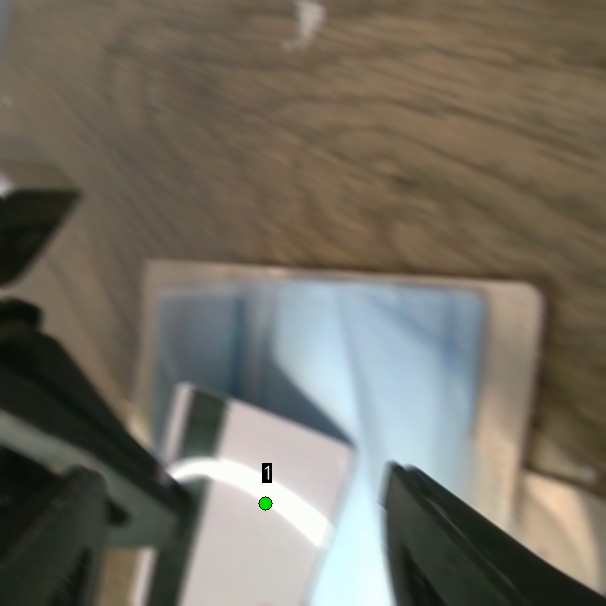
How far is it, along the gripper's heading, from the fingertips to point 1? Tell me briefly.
37 millimeters.

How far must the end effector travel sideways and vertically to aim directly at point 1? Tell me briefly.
6 millimeters right and 39 millimeters down should do it.

